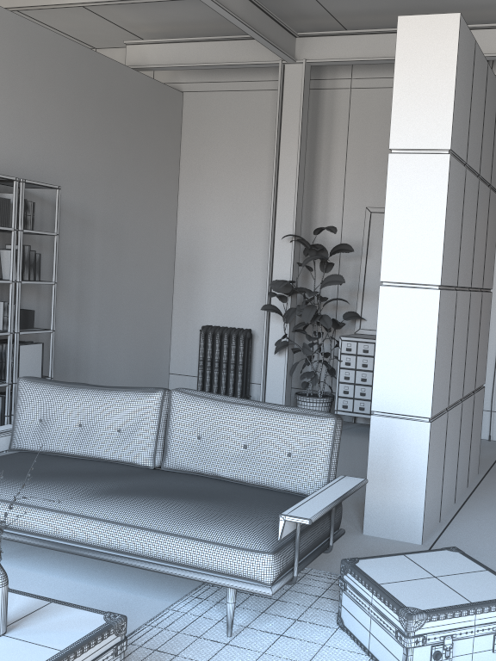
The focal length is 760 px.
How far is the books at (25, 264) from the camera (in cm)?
647.9
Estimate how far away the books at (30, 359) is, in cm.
654.2
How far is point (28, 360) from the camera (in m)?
6.52
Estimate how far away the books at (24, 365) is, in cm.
659.5
